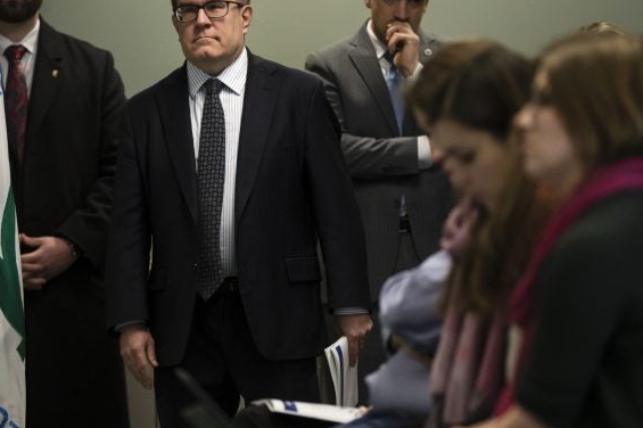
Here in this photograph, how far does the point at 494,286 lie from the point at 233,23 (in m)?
3.57

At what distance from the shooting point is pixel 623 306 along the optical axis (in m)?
3.09

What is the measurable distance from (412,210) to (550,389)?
4611 millimetres

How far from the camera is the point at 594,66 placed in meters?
3.24

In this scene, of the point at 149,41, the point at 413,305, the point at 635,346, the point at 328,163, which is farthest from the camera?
the point at 149,41

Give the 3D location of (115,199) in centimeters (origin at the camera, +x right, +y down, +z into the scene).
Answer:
(-54, -4, 720)

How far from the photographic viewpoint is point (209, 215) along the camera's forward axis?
272 inches

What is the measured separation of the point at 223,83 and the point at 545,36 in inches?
152

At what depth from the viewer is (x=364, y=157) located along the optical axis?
305 inches

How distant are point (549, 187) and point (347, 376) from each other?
3618 millimetres

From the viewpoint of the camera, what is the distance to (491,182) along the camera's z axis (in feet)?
12.3

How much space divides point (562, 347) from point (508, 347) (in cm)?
59

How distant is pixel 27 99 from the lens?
317 inches

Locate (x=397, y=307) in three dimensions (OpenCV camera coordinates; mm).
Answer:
(123, 151, 4434)

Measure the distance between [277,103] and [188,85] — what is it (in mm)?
272

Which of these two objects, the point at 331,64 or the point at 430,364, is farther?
the point at 331,64

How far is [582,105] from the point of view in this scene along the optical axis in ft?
10.5

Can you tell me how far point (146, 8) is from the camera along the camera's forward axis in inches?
424

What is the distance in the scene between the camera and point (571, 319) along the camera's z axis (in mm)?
3101

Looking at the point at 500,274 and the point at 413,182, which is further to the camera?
the point at 413,182

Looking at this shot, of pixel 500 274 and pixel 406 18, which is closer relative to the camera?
pixel 500 274

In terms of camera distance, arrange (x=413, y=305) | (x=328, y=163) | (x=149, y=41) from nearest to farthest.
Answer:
(x=413, y=305)
(x=328, y=163)
(x=149, y=41)

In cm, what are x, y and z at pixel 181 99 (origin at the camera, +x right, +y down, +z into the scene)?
(-36, -30, 714)
